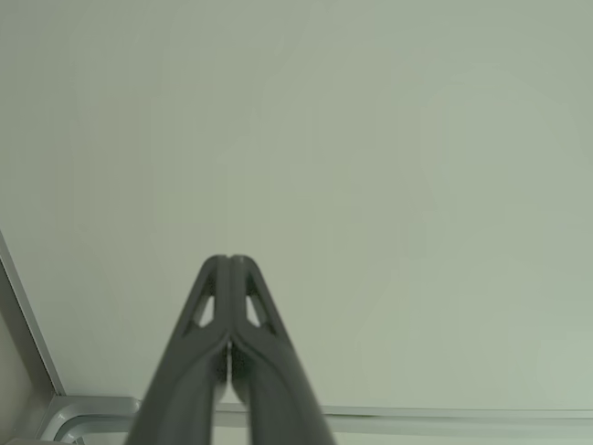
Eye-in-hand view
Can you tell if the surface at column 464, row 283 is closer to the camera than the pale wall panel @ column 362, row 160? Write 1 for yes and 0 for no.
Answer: 0
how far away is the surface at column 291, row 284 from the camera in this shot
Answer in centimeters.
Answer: It's 72.0 cm away.
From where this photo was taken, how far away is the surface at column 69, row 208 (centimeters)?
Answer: About 63.1 cm from the camera.
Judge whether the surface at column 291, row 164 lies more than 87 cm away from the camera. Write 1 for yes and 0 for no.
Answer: 0
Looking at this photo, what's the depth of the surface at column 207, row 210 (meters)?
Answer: The depth is 0.646 m.
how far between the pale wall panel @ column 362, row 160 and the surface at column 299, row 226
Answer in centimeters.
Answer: Around 12.9 cm.
